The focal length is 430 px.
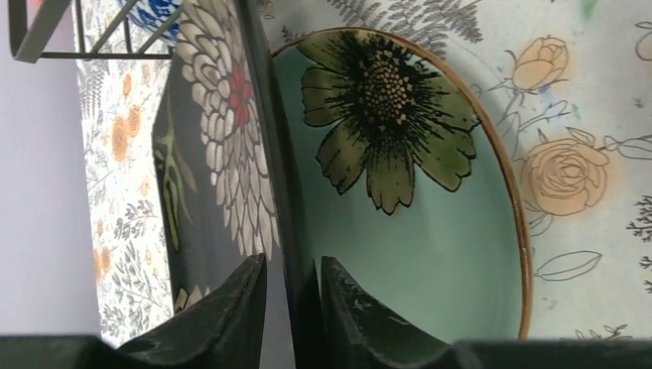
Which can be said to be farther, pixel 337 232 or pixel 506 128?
pixel 337 232

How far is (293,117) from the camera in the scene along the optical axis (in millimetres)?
232

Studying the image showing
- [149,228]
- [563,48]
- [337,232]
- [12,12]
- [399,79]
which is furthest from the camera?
[149,228]

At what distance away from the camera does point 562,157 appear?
15.3 centimetres

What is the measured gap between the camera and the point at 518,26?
0.164m

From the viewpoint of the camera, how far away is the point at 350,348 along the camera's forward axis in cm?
7.2

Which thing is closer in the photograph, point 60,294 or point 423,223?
point 423,223

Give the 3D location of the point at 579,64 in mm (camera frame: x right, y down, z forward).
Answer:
(83, -39, 150)

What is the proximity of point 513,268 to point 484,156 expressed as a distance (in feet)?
0.127

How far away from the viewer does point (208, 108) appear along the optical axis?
0.203 metres

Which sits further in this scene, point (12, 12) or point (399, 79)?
point (12, 12)

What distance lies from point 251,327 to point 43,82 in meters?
0.624

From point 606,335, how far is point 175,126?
21.5 cm

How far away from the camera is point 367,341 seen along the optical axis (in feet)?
0.245

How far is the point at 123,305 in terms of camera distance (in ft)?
1.425

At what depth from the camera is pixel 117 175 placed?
438 millimetres

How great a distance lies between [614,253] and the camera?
5.60 inches

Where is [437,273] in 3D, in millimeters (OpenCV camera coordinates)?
(45, 36, 177)

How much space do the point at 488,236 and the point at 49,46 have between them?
676mm

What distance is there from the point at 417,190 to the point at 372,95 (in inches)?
1.84

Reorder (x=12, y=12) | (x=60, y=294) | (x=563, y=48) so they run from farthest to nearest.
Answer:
(x=60, y=294)
(x=12, y=12)
(x=563, y=48)

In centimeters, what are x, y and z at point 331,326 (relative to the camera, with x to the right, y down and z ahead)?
(0.1, 3.5, 10.5)

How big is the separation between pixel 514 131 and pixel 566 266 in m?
0.051
